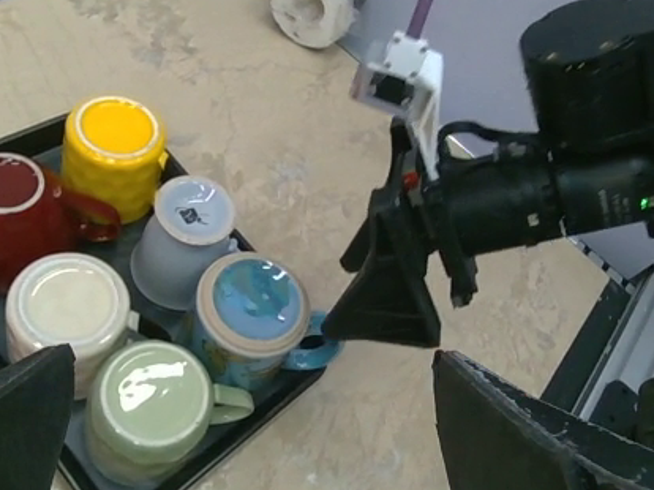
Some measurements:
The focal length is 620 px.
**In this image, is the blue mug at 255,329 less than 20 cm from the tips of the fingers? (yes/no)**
No

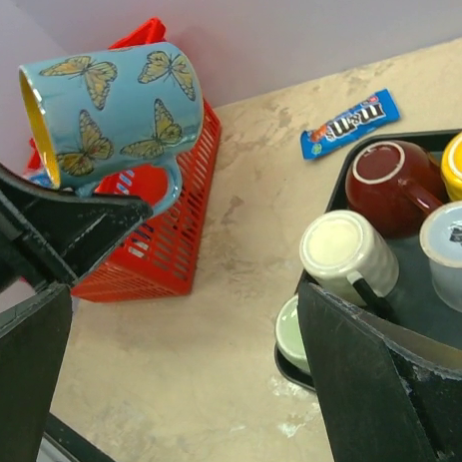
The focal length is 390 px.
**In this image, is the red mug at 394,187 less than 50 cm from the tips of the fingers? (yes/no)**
Yes

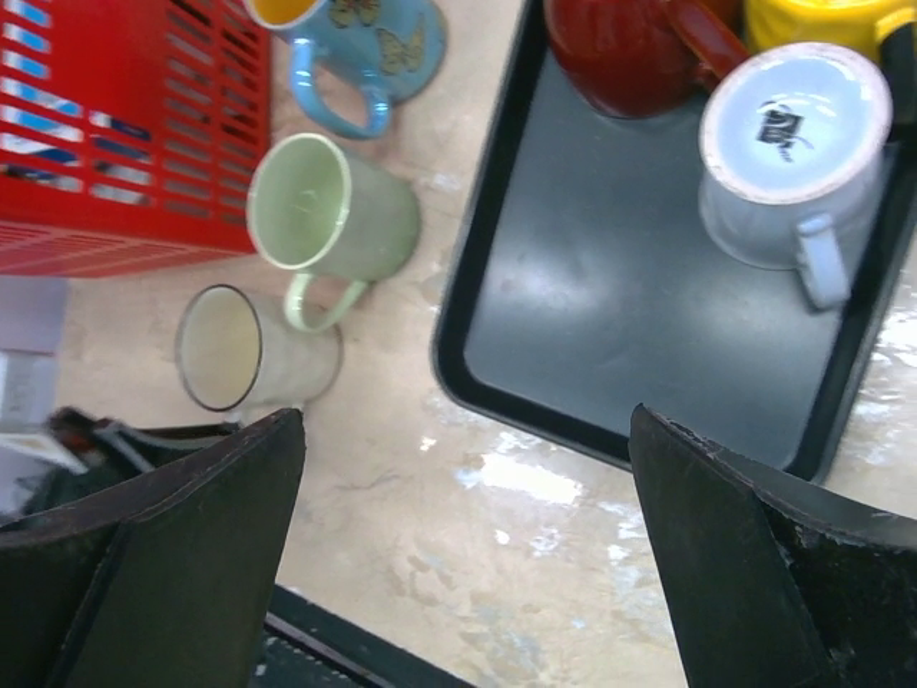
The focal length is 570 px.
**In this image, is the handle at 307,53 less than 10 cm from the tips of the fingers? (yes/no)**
No

